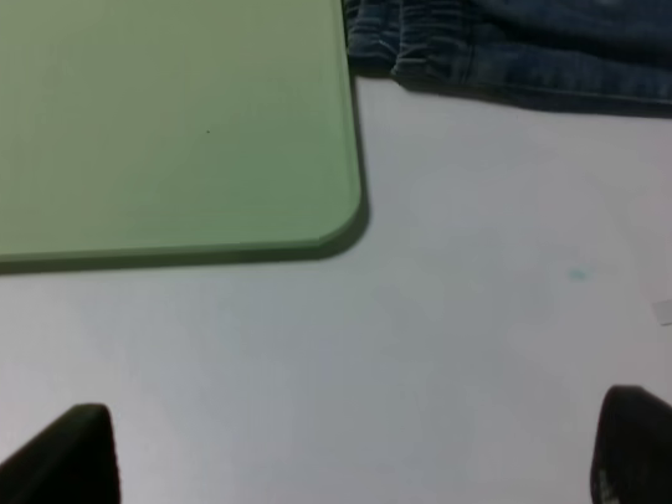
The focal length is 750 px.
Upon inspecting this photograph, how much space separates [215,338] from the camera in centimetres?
32.8

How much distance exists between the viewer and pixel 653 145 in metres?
0.389

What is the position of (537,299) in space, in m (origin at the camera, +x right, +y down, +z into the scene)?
(0.090, 0.021, 0.341)

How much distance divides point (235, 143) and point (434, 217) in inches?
4.21

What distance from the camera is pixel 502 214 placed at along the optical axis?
36.5cm

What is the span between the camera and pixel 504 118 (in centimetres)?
39.7

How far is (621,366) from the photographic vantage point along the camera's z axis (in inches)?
12.80

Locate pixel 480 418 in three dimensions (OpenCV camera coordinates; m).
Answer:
(0.059, 0.068, 0.311)

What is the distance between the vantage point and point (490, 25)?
405 mm

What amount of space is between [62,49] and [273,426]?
0.244 metres

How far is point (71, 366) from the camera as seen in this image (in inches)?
12.58

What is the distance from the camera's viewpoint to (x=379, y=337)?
0.330m

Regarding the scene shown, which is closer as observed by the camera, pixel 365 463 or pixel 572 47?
pixel 365 463

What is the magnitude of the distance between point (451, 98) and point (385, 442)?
0.626 ft

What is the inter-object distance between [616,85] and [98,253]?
0.907ft

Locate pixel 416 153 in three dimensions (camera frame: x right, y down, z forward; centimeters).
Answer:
(4.1, -5.0, 38.4)

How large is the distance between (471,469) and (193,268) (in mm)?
150

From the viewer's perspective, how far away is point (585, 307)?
13.38 inches

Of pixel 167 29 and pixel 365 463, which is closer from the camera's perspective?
pixel 365 463

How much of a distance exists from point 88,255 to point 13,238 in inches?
1.45
